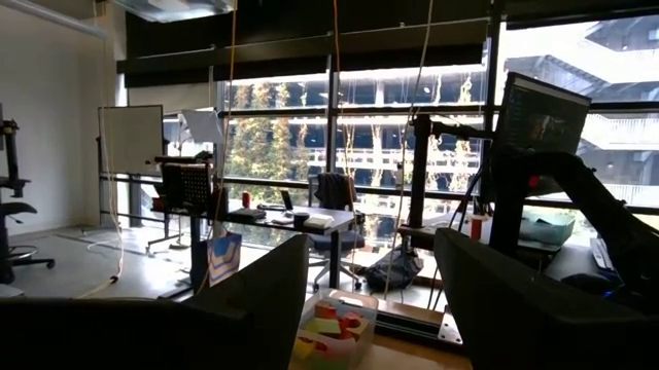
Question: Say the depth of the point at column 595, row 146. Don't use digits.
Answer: Nine feet.

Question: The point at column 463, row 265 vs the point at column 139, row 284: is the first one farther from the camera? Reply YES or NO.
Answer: NO.

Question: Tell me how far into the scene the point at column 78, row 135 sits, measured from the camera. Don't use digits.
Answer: Fifteen feet.

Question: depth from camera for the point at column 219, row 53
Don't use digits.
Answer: Thirteen feet.

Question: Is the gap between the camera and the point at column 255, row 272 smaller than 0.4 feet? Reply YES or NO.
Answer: YES.

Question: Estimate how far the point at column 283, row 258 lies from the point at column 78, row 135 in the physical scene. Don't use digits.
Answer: Nineteen feet.

